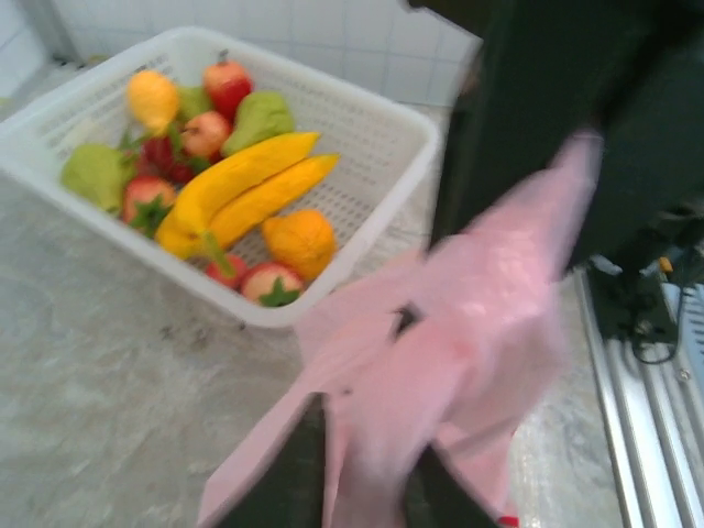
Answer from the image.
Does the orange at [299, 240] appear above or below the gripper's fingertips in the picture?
above
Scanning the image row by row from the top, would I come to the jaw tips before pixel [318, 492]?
yes
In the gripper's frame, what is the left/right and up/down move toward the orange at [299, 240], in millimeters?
47 left, 79 down
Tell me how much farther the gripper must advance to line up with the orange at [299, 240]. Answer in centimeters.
27.2
